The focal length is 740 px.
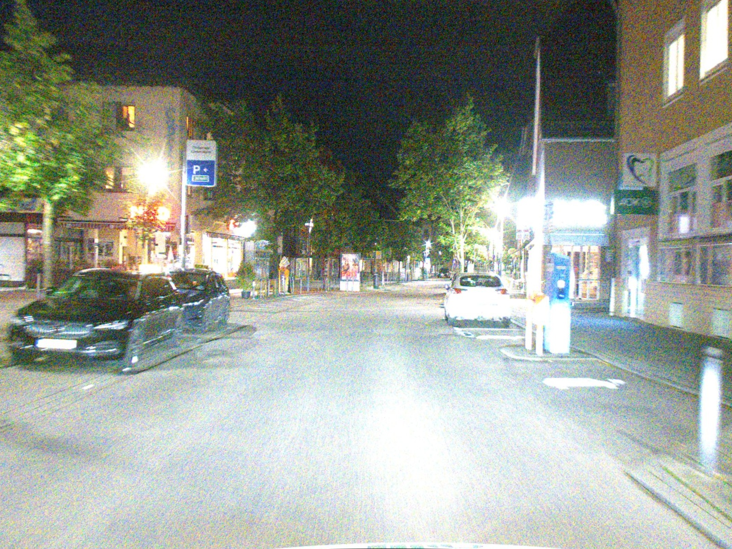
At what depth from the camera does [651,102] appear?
2181 cm

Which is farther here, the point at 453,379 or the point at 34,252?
the point at 34,252

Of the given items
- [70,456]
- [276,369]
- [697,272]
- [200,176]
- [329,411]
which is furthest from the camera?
[200,176]

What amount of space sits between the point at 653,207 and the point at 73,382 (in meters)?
16.4

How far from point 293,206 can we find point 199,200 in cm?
722

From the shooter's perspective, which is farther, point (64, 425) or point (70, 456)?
point (64, 425)

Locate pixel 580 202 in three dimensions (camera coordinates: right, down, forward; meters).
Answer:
(9.12, -2.92, 31.08)

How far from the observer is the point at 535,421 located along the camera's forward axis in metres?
7.54

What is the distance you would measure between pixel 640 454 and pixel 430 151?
3343cm

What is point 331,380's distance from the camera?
34.5 ft

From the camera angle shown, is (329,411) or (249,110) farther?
(249,110)

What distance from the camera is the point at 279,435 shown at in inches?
278

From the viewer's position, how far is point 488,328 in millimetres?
19229

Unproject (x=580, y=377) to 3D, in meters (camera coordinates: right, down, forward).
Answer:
(3.12, 1.42, 10.65)

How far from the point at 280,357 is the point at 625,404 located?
21.8 ft

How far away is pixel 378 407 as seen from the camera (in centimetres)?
830

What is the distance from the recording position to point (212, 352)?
1411 cm

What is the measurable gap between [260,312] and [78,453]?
2017cm

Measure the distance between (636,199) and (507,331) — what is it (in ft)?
19.4

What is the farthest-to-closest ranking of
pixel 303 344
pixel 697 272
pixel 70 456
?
pixel 697 272, pixel 303 344, pixel 70 456

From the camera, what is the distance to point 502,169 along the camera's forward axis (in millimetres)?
36371

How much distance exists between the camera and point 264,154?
122ft

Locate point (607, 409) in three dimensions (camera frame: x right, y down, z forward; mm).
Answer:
(2719, 1454, 8259)
